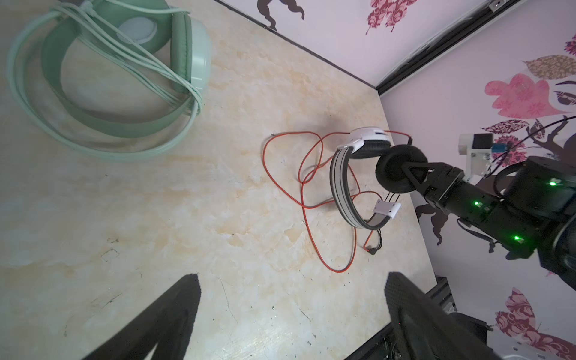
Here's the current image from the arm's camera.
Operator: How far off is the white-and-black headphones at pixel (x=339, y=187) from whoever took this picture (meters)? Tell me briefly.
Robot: From the lens, the white-and-black headphones at pixel (x=339, y=187) is about 0.358 meters away.
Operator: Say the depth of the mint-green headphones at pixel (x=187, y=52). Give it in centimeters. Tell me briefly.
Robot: The mint-green headphones at pixel (x=187, y=52) is at a depth of 26.5 centimeters.
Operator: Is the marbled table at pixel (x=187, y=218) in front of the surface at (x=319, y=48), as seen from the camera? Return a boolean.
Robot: true
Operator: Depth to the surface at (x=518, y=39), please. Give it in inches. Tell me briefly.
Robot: The distance between the lens and the surface at (x=518, y=39) is 22.9 inches.
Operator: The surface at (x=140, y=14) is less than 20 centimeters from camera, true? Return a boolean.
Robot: false
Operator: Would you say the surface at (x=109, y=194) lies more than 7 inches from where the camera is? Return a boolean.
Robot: true
